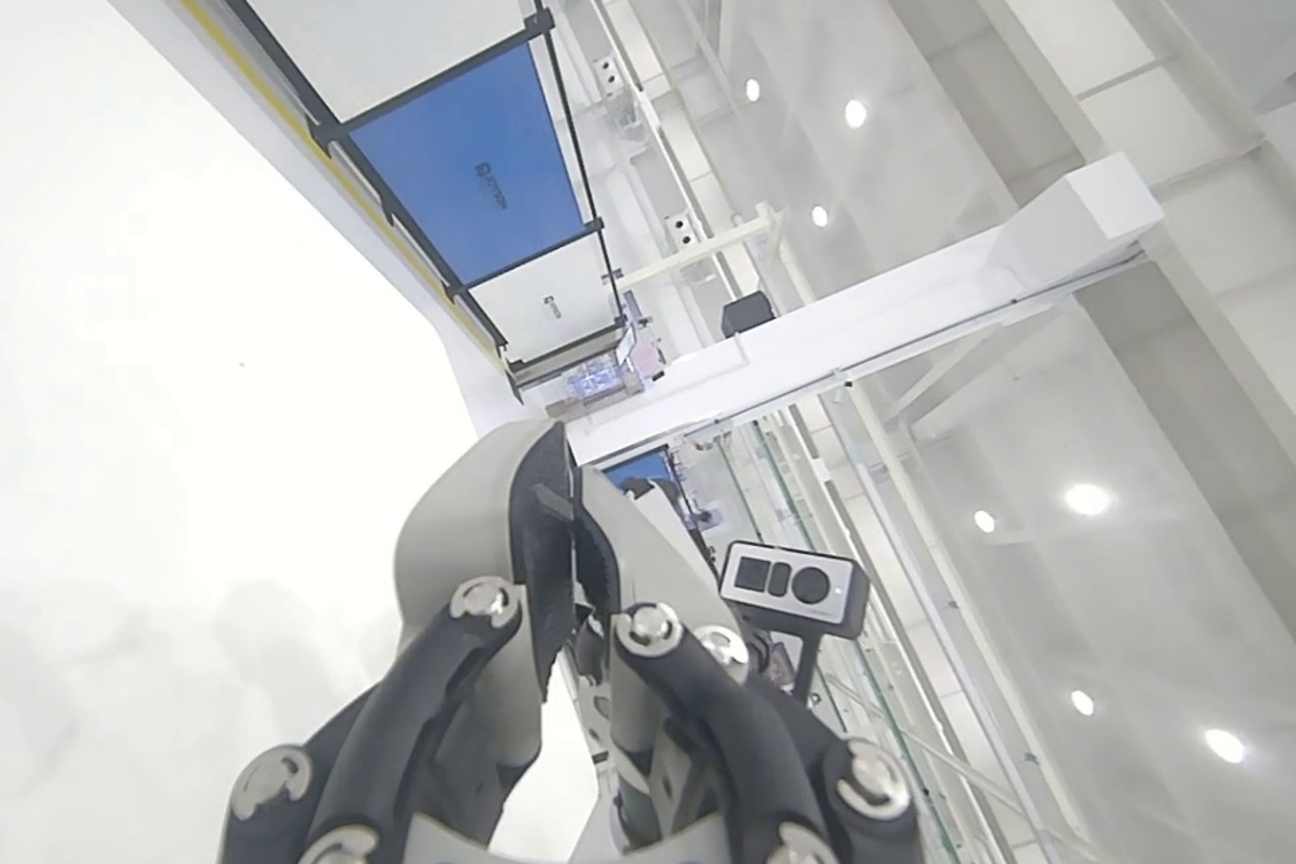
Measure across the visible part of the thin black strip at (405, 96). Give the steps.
True span: about 80.5 cm
Edge pixels: (324, 142), (552, 16)
Apparent span = sqrt((552 - 324)^2 + (142 - 16)^2) = 260 px
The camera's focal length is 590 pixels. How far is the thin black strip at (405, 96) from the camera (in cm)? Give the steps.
Distance from the camera = focal length * true span / apparent span = 590 * 80.5 / 260 = 182.7 cm
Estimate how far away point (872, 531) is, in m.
4.917
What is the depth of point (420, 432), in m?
0.554
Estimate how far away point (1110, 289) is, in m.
2.907
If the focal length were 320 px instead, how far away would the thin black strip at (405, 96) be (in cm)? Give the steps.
Distance from the camera = focal length * true span / apparent span = 320 * 80.5 / 260 = 99.1 cm
